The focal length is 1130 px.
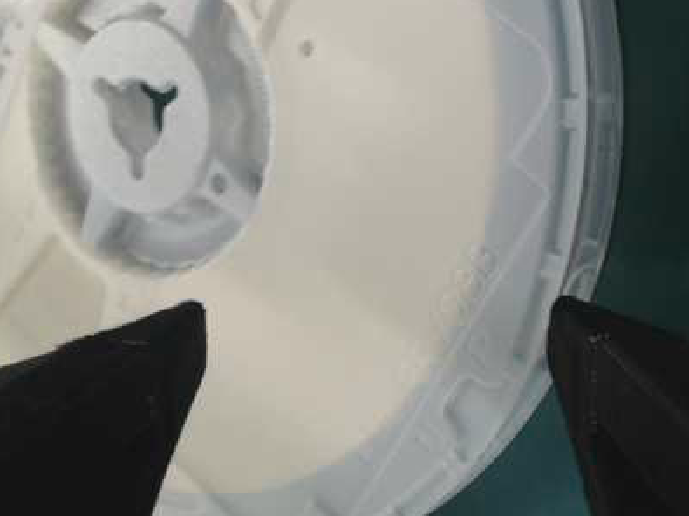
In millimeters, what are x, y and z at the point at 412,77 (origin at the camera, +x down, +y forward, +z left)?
(-28, 174, -10)

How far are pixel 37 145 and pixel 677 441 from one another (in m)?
0.155

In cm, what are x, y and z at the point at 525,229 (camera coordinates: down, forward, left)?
(-0.4, 16.7, -2.7)

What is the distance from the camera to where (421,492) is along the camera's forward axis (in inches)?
7.22

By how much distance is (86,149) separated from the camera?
0.214 meters

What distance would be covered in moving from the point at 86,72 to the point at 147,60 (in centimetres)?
1.6

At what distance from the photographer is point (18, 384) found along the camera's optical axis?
115 mm

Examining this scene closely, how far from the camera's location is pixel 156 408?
0.472 ft

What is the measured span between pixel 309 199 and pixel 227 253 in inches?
0.82

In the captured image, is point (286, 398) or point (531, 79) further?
point (286, 398)

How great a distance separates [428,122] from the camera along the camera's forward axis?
6.84 inches

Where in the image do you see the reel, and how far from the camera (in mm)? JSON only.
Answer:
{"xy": [323, 201], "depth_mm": 187}

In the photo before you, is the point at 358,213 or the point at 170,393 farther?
the point at 358,213

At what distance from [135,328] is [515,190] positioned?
0.060 m

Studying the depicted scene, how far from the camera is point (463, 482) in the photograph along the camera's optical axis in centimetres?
17.8

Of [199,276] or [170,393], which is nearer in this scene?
[170,393]

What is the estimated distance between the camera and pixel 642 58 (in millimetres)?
160

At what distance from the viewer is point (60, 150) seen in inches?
8.68
